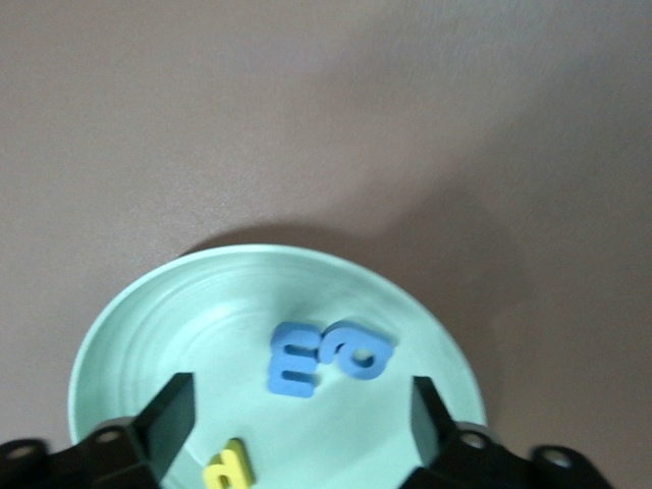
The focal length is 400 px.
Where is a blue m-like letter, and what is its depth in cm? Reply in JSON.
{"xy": [292, 359], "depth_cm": 19.4}
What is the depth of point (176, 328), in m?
0.20
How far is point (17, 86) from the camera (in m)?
0.18
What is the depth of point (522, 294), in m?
0.19
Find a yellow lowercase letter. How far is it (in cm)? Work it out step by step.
Position in the image: (229, 470)
Endpoints: (208, 464), (249, 464)
Size in pixels = 249 - 208 = 41 px
Real size ≈ 2.2 cm
Distance from the camera = focal length × real size / size in pixels = 400 × 2.2 / 41 = 21.5 cm
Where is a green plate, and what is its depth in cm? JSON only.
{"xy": [154, 317], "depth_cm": 19.6}
